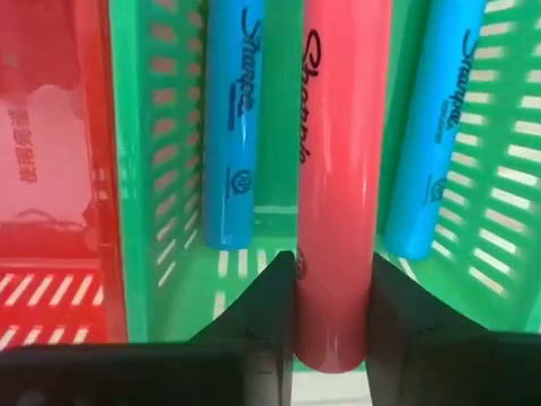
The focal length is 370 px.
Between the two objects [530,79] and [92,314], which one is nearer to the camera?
[530,79]

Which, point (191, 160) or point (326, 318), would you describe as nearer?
point (326, 318)

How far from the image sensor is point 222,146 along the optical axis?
11.6cm

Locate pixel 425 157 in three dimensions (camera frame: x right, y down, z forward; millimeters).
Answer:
(55, -16, 126)

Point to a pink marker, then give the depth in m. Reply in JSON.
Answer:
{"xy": [331, 169], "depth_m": 0.078}

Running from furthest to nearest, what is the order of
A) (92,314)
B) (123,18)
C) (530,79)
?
(92,314), (530,79), (123,18)

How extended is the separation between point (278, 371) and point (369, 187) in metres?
0.042

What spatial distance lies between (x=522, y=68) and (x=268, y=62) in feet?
0.256

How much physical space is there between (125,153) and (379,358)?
0.224ft

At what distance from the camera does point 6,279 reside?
0.135 m

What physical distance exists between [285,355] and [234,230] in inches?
2.34

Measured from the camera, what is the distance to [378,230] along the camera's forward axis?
147 millimetres

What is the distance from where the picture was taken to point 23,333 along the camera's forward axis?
0.115 metres

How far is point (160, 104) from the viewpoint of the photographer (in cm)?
8.9

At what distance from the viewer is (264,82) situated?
12.6 cm

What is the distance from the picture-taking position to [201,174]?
0.425 ft

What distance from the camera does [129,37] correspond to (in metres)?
0.072

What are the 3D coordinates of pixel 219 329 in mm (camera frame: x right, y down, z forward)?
(-9, 21, 62)
